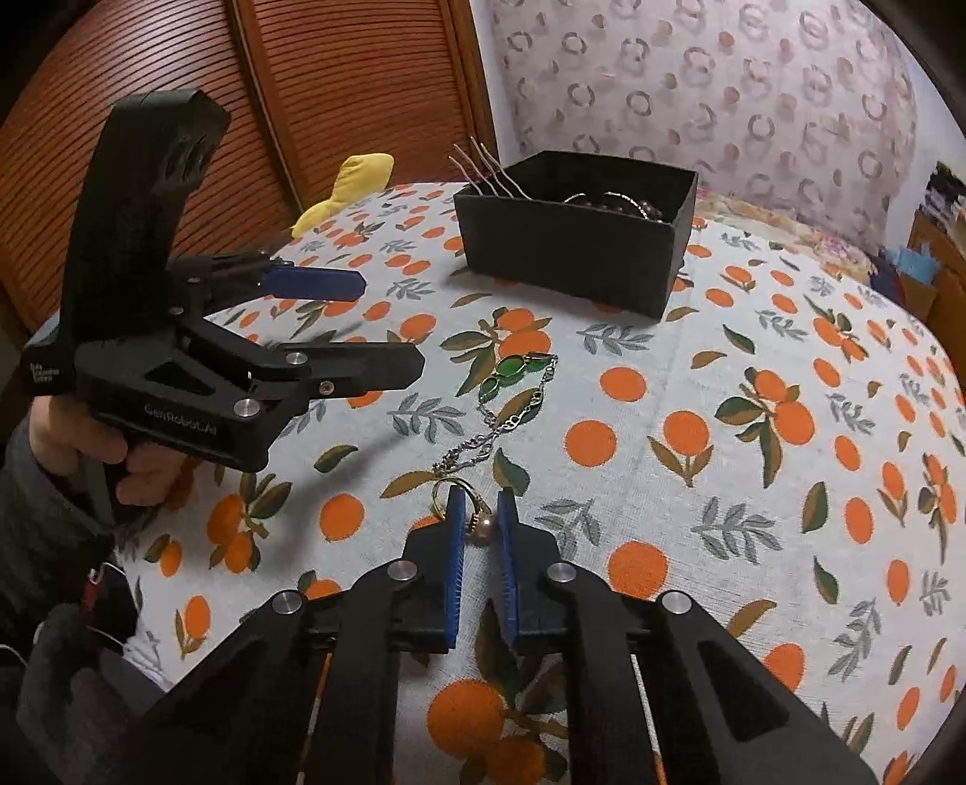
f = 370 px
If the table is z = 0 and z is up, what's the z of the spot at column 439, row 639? 4.6 cm
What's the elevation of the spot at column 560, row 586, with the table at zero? 4.1 cm
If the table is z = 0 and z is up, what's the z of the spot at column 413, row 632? 4.8 cm
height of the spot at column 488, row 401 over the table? 0.0 cm
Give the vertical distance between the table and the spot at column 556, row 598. 3.9 cm
